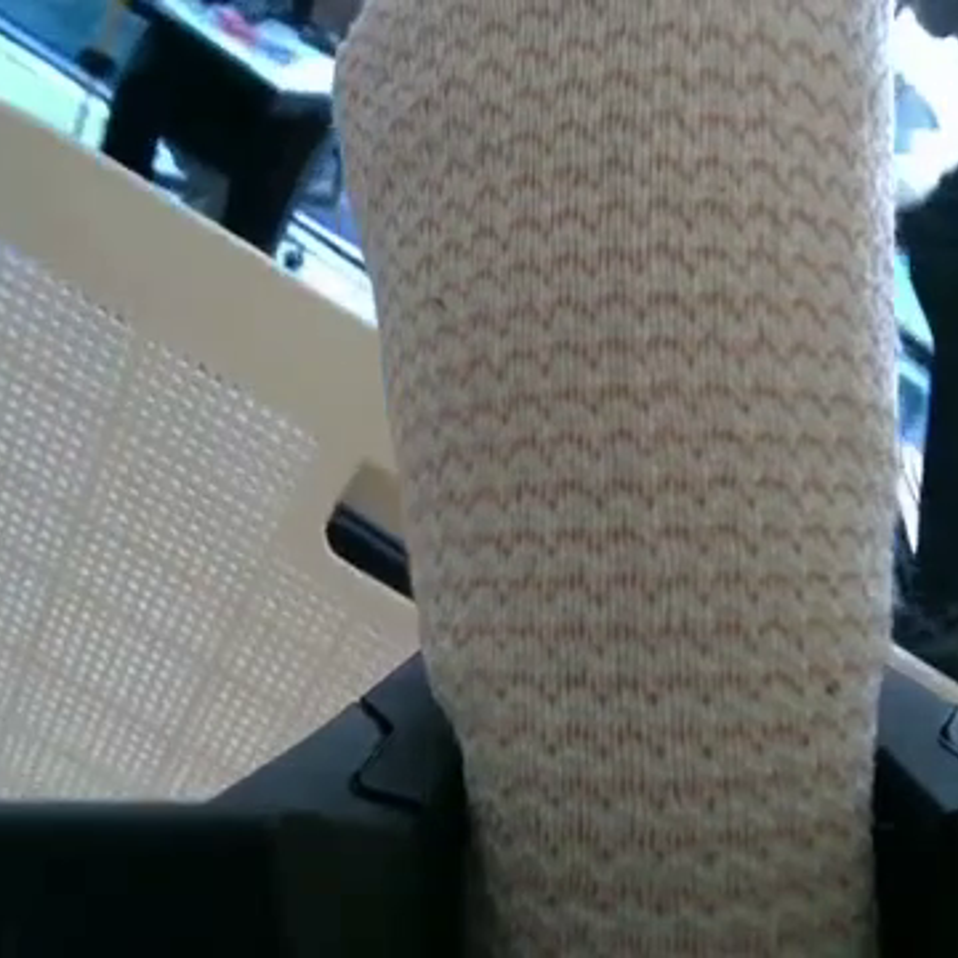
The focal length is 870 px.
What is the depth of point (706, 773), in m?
0.065
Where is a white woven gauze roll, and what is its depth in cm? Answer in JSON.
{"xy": [621, 150], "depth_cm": 6.3}
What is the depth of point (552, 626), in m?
0.066
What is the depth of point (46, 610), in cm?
22.1
